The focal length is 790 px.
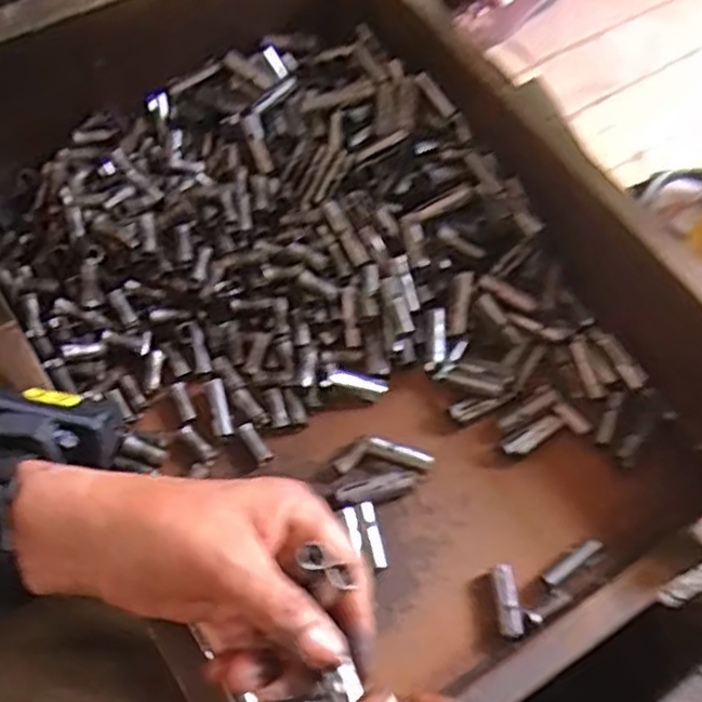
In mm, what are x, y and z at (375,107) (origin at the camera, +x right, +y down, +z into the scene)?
(16, -156, 518)

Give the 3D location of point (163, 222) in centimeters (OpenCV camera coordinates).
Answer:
(-11.1, -7.6, 47.2)

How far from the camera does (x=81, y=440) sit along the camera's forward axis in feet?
1.153

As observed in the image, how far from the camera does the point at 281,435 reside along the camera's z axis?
453mm

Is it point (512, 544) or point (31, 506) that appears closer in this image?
point (31, 506)

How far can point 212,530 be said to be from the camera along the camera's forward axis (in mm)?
301

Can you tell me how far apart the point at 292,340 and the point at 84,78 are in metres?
0.211

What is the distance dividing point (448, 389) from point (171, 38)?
0.284m

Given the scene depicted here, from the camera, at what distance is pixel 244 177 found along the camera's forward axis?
0.510 m

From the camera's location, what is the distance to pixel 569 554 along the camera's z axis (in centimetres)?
42.4

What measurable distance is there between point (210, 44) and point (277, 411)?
256mm

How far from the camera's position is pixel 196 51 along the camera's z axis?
0.534 m

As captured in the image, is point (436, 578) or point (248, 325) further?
point (248, 325)

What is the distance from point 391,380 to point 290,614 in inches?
7.96

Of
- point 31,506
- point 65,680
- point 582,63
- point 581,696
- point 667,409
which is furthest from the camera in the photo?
point 582,63

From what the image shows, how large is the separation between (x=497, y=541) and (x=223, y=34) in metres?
0.371

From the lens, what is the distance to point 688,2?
1395 millimetres

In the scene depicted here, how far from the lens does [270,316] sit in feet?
1.574

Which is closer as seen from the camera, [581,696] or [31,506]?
[31,506]

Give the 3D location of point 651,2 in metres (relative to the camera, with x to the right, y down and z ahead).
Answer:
(0.516, -0.596, 1.393)

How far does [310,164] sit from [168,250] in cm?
10.7

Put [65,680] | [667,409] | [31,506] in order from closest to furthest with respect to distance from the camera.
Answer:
[31,506] < [65,680] < [667,409]

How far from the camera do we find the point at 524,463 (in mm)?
454
